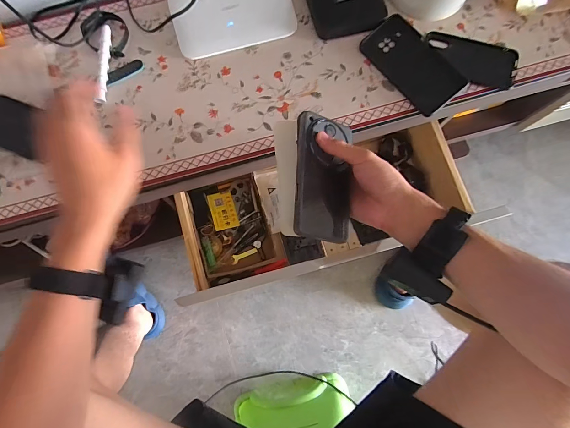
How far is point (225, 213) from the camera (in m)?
0.667
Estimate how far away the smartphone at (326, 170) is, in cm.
38.5
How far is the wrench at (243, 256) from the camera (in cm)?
67.5
